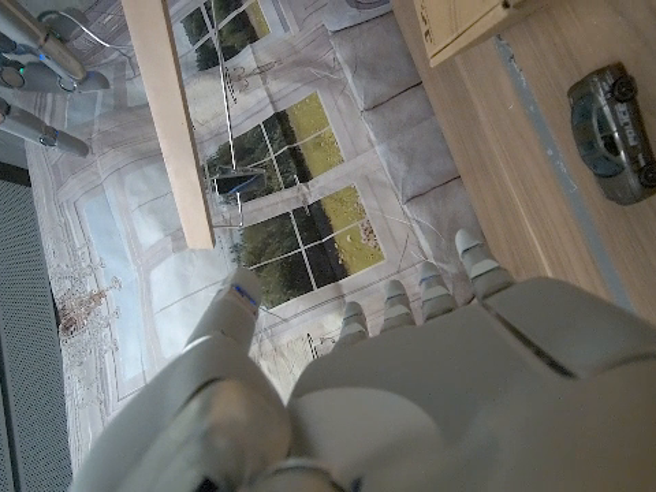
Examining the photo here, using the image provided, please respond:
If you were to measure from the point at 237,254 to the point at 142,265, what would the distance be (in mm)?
196

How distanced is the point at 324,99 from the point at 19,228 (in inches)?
59.66

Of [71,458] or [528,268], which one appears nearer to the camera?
[528,268]

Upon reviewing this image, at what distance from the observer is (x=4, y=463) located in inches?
41.83

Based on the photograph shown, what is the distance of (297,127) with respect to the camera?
60.8 centimetres

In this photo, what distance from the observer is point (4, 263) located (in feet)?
4.211

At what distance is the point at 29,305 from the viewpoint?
1.295 meters

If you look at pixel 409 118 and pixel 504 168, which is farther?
pixel 409 118

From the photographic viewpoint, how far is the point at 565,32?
187 millimetres

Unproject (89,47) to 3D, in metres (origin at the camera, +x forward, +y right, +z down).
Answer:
(0.856, -0.619, -0.476)

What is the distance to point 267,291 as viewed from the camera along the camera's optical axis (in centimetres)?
51.4

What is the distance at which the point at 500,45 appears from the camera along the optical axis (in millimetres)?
263

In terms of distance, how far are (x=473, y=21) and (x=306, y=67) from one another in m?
0.535

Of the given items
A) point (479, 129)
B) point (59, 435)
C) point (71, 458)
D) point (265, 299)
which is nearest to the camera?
point (479, 129)

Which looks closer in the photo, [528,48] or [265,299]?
[528,48]

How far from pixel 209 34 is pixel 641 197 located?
84.2 cm

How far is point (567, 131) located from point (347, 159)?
0.387 m

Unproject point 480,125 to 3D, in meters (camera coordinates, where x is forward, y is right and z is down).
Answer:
(0.361, 0.187, -0.135)

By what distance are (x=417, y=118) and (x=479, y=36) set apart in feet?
1.346

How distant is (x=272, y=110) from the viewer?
62.6cm

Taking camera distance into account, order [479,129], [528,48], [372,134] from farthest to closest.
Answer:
[372,134]
[479,129]
[528,48]

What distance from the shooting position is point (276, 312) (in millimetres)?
505

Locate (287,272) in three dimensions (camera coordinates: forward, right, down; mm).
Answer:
(524, -67, 42)
